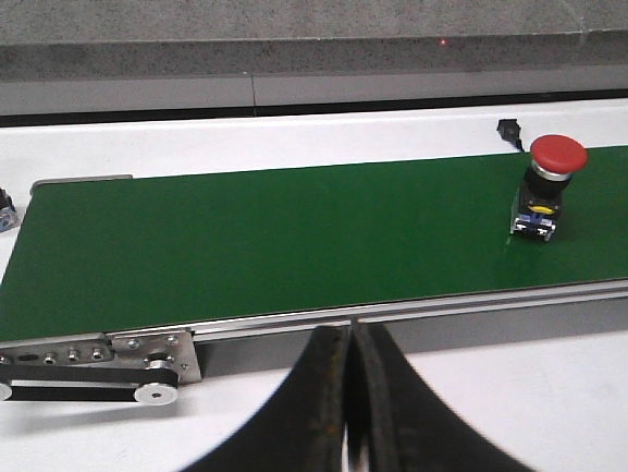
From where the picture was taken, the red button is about fifteen inches away.
